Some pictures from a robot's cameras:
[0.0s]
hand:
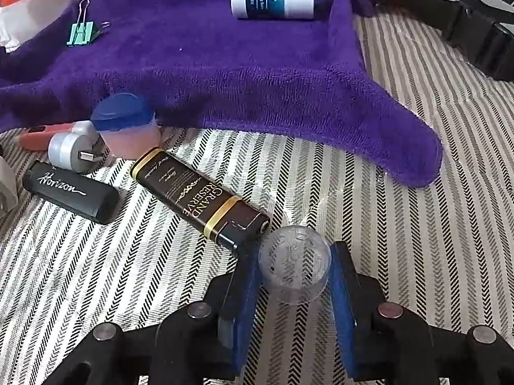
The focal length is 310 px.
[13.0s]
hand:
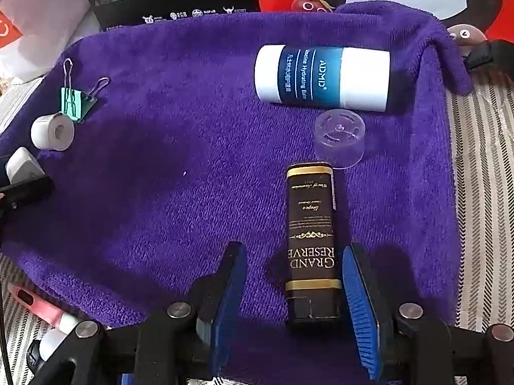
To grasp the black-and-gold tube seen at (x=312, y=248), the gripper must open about 2 cm.
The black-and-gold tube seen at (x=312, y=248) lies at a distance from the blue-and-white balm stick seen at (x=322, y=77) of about 9 cm.
